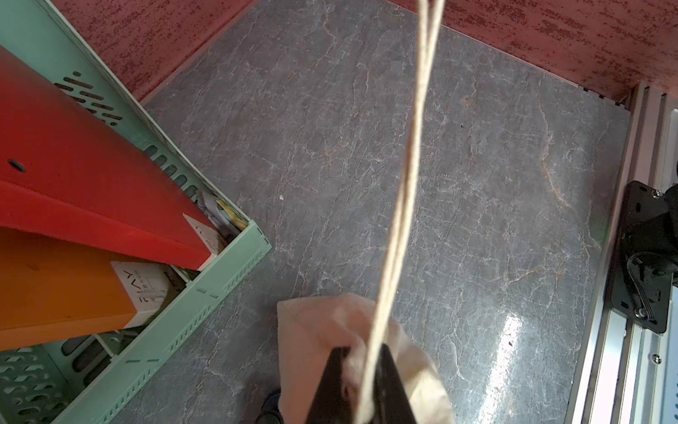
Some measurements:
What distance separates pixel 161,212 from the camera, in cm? The depth is 29.0 centimeters.
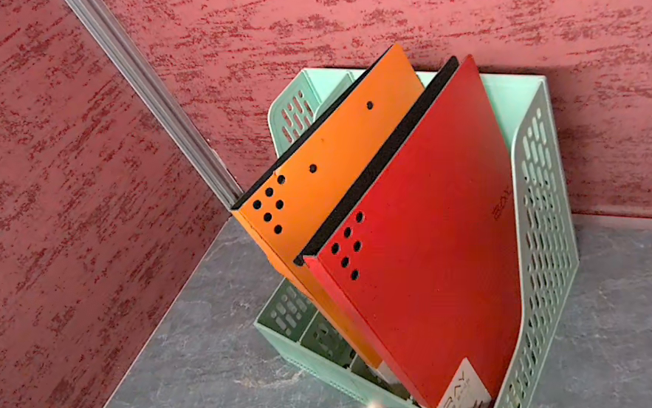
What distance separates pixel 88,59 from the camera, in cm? The depth is 81.9 centimeters.
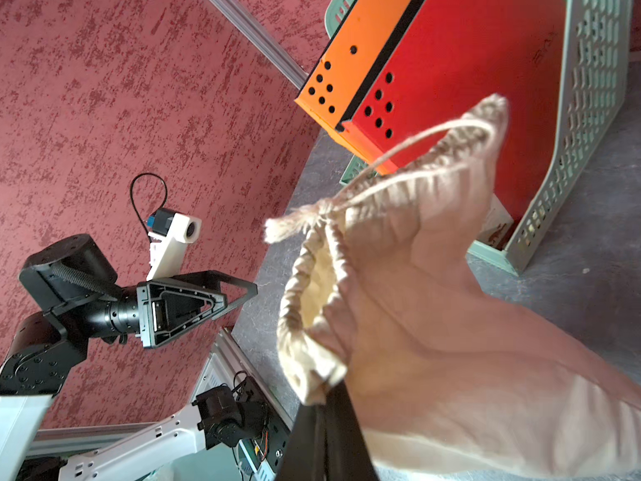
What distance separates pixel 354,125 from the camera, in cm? The depth is 23.7 centimeters.
